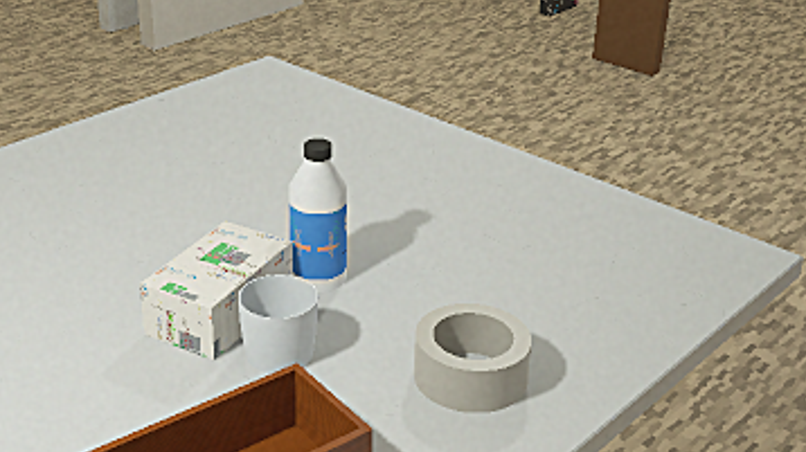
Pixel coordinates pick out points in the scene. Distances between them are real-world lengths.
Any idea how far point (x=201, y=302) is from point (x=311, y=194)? around 16.7cm
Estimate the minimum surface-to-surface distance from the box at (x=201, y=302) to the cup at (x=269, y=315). around 1.0cm
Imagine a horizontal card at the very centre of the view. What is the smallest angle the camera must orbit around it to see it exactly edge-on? around 30 deg
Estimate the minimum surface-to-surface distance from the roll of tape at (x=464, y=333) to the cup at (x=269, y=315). around 9.6cm
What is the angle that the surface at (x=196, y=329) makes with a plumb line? around 0 deg
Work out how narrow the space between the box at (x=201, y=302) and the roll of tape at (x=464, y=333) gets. around 17.2cm
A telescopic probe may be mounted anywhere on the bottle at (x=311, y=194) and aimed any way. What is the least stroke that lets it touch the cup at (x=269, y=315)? around 7.7cm
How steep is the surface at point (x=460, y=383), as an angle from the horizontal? around 90 deg
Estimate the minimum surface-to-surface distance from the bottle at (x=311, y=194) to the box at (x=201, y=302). around 0.8cm
